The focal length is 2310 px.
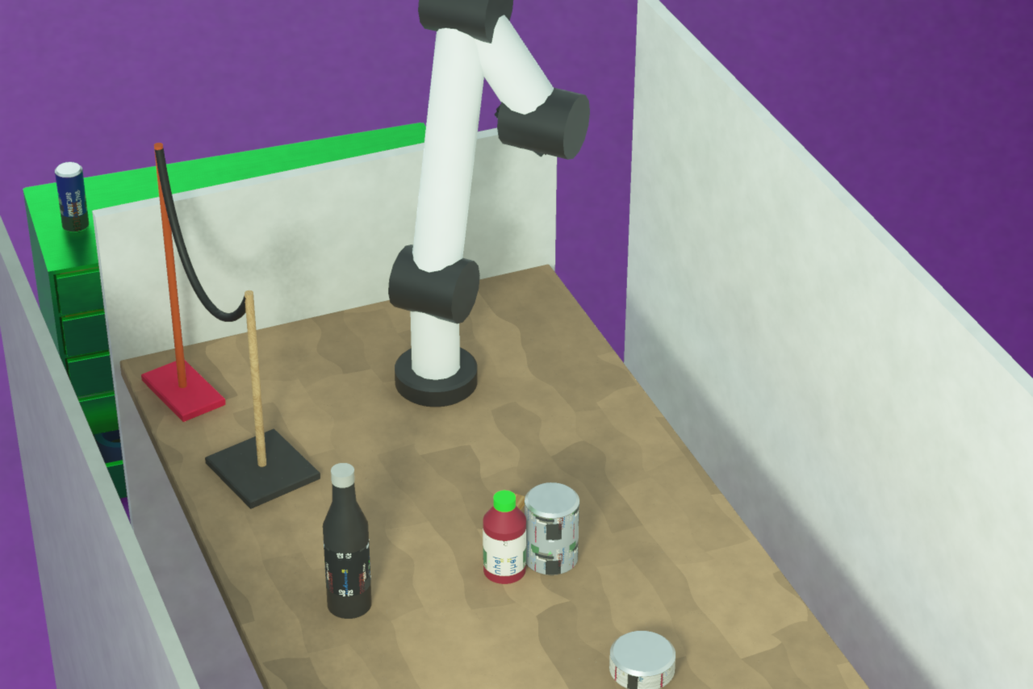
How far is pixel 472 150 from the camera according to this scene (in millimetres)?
3312

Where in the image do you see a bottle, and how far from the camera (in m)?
(504, 540), 3.095 m

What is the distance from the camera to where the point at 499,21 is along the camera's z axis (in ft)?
10.626

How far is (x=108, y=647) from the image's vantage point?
10.094 feet

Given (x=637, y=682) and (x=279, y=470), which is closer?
(x=637, y=682)

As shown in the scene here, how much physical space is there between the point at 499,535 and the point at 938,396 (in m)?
0.610

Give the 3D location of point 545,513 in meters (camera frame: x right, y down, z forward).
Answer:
(0.038, 0.227, 3.092)

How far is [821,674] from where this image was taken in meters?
3.000

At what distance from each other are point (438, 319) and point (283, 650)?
602 mm

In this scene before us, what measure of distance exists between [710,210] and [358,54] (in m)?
2.817

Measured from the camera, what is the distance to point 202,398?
345.2 centimetres

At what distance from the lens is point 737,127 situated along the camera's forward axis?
10.972 ft

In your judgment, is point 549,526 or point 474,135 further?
point 474,135

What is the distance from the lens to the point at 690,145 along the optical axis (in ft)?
11.537

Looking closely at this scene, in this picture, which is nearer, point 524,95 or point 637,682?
point 637,682

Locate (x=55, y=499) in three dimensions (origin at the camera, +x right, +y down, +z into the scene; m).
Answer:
(-0.656, 0.220, 3.281)

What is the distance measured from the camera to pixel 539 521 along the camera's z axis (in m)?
3.099

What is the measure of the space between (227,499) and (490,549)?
41.7 centimetres
